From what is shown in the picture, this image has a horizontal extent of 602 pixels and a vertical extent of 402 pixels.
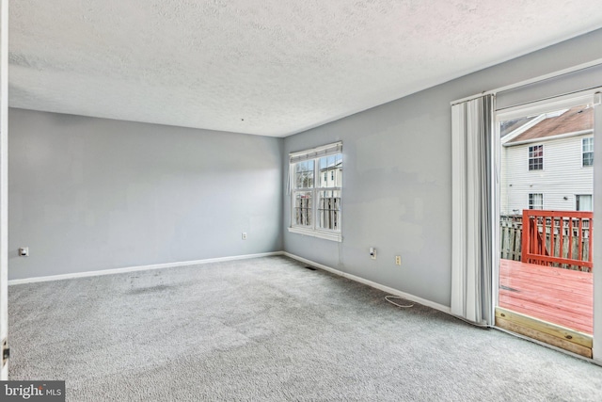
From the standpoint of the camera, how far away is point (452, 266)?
10.3 feet

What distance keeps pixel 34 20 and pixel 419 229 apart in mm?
3840

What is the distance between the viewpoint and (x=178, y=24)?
2.19m

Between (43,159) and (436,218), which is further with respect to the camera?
(43,159)

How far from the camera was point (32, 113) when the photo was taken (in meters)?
4.41

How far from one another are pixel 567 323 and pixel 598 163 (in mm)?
1402

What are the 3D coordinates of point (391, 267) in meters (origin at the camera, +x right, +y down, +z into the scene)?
(1.15, 0.85, 3.92)

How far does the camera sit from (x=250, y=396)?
1.91 m

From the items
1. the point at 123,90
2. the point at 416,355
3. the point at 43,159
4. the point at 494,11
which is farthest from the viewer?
the point at 43,159

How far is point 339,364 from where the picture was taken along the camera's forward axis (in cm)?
226

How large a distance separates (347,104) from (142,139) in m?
3.40

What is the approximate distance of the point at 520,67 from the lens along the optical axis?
2664 millimetres

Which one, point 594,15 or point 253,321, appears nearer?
point 594,15

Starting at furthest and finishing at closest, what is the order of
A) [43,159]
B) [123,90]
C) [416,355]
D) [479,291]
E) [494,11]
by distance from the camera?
[43,159], [123,90], [479,291], [416,355], [494,11]

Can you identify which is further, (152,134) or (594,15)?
(152,134)

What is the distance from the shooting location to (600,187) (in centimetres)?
221

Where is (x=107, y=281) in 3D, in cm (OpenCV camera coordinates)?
(-279, 116, 446)

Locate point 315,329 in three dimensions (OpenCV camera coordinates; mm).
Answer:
(136, 1192, 2875)

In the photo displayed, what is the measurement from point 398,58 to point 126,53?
2.37 m

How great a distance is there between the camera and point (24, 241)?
438cm

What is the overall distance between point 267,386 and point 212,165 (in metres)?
4.39

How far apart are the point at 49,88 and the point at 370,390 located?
4425mm

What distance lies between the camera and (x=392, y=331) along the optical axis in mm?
2807
